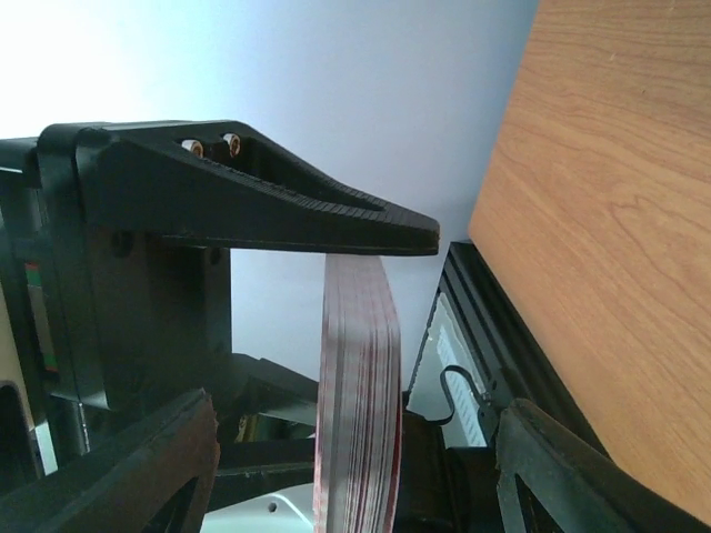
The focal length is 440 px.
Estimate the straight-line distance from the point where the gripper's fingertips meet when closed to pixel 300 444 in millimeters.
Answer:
46

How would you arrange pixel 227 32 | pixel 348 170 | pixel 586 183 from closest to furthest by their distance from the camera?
pixel 586 183
pixel 227 32
pixel 348 170

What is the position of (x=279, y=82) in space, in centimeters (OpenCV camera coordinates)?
(-8.0, -19.0, 45.1)

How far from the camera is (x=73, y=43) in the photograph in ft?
1.394

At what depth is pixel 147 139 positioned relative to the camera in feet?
0.305

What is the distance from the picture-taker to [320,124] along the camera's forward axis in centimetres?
47.7

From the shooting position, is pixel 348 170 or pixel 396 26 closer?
pixel 396 26

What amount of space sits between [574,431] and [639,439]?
0.060 meters

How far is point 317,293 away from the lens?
0.597 metres

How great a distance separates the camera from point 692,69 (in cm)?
21.9

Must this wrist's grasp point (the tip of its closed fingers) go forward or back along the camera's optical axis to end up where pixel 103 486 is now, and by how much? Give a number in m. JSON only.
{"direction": "back", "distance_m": 0.040}

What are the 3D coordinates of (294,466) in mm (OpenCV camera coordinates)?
(-18, 58, 126)

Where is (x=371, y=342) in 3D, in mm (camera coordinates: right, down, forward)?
(3, 13, 73)

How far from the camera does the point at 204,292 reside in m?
0.146

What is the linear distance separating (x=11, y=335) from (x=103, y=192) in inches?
1.91

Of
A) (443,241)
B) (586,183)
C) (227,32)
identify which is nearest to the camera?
(586,183)

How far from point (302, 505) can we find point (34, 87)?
1.583 ft

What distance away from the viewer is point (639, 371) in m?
0.236

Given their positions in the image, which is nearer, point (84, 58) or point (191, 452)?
point (191, 452)

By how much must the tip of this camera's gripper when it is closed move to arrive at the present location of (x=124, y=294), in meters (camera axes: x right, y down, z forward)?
(-0.059, -0.027, 0.012)

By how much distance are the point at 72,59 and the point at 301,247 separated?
47.6 cm

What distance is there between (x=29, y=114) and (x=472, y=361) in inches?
21.26

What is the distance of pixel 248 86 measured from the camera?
451 millimetres

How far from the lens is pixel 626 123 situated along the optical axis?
26.1cm

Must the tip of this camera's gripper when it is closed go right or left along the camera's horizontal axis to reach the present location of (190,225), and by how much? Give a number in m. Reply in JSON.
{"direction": "left", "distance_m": 0.037}

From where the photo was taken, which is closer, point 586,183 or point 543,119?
point 586,183

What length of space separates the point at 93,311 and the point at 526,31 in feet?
1.551
